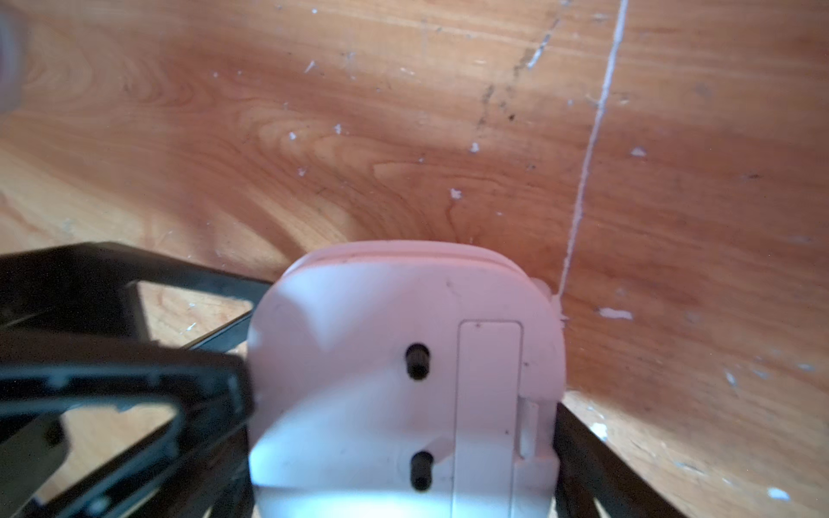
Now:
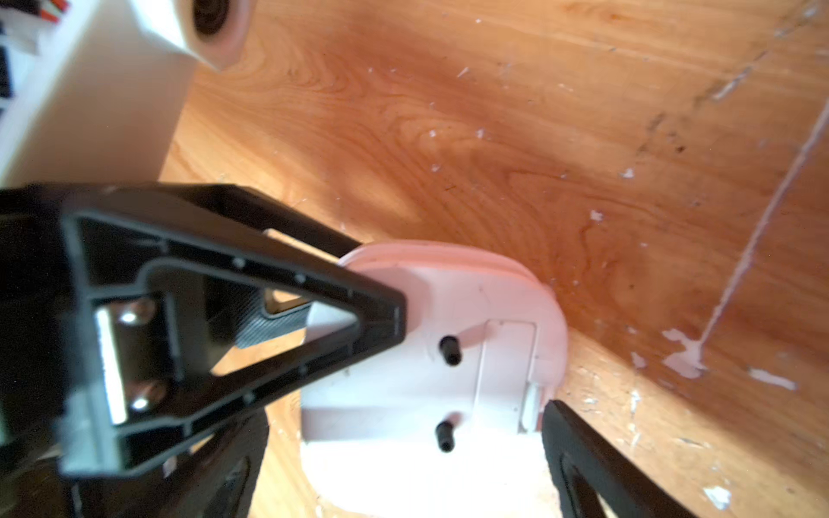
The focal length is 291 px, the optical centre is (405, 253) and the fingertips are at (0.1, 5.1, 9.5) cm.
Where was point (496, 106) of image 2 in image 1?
[347, 98]
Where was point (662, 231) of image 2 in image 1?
[511, 197]
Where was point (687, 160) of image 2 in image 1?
[518, 127]
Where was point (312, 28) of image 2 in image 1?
[142, 34]
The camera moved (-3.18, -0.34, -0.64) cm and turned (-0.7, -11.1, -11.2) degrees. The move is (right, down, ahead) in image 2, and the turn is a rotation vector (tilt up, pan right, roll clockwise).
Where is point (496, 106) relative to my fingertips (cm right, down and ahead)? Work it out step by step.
Same point in image 1: (347, 98)
Lens distortion: small
Corrected for the turn = (347, 98) rotated by (0.7, 11.1, 11.2) degrees = (435, 92)
Shift in x = 435 − 496 = -61 px
Pixels from centre = 435 − 405 = 30 px
Depth = (focal length × move right − pixels from centre × move ahead) ÷ shift = (291 × (-3.18) − 30 × (-0.64)) ÷ (-61) = (-925.38 − (-19.2)) ÷ (-61) = -906.18 ÷ (-61) = 14.9 cm
Right of the camera ≈ 4.6 cm
Down from the camera ≈ -7.0 cm
From the fingertips = (right, down, depth) − fingertips = (4.6, -7.0, 14.9) − (0.1, 5.1, 9.5) = (4.5, -12.1, 5.4) cm
Would closing now pinch that exact spot? no
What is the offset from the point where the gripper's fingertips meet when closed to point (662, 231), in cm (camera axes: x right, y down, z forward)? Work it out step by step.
Same point in image 1: (511, 197)
Lens distortion: small
Corrected for the turn = (511, 197) rotated by (0.7, 11.1, 11.2) degrees = (591, 217)
Shift in x = 591 − 662 = -71 px
Pixels from centre = 591 − 405 = 186 px
Depth = (focal length × move right − pixels from centre × move ahead) ÷ shift = (291 × (-3.18) − 186 × (-0.64)) ÷ (-71) = (-925.38 − (-119.04)) ÷ (-71) = -806.34 ÷ (-71) = 11.4 cm
Right of the camera = (x − centre x) × depth ÷ focal length = (662 − 405) × 11.4 ÷ 291 = 10.1 cm
Down from the camera = (y − centre y) × depth ÷ focal length = (231 − 253) × 11.4 ÷ 291 = -0.9 cm
From the fingertips = (right, down, depth) − fingertips = (10.1, -0.9, 11.4) − (0.1, 5.1, 9.5) = (10.0, -6.0, 1.9) cm
Would closing now pinch that exact spot? no
